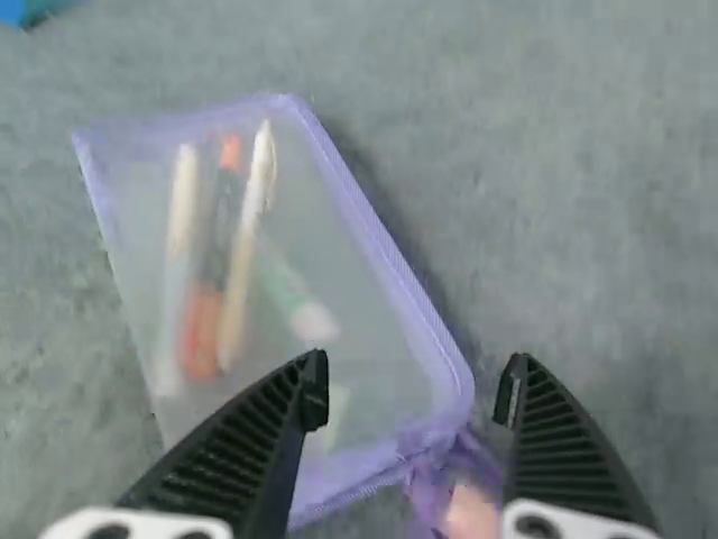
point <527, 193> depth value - 0.282 meters
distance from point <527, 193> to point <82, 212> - 0.268 meters
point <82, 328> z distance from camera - 0.279 meters
